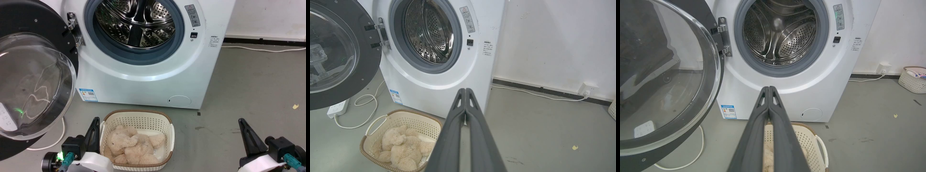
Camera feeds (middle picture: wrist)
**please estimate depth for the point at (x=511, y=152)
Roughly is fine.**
roughly 57 cm

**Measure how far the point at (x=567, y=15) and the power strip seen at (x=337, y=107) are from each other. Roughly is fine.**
roughly 154 cm

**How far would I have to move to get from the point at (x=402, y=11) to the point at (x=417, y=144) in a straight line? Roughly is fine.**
roughly 57 cm

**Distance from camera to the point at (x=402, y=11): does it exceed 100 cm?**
no

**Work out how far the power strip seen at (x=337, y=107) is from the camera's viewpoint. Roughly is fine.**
roughly 73 cm

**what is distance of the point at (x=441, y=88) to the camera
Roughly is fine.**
roughly 56 cm

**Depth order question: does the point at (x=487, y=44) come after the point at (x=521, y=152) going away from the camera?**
no

